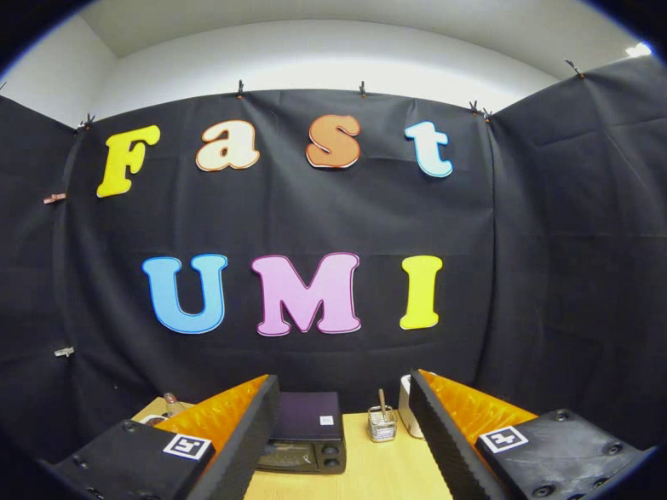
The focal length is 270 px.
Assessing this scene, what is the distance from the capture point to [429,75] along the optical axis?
1070 millimetres

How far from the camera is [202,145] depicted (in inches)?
34.47

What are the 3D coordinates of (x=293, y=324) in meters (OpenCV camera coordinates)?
(-0.142, 0.297, 0.925)

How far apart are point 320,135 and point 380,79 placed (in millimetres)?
506

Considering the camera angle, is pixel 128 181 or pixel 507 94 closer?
pixel 128 181

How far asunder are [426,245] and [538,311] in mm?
587

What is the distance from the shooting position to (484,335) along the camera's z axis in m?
1.027

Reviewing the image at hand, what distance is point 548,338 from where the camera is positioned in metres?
0.777

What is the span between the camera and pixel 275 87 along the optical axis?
956 mm

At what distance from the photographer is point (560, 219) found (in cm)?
75.7

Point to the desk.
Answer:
[371,491]

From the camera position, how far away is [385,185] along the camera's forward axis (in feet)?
3.194

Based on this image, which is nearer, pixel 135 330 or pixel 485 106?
pixel 135 330

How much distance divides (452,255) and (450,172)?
0.387m

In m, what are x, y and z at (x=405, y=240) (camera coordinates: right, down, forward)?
(0.260, -0.040, 0.977)

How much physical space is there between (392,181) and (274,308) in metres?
0.677

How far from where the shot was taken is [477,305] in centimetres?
101.9
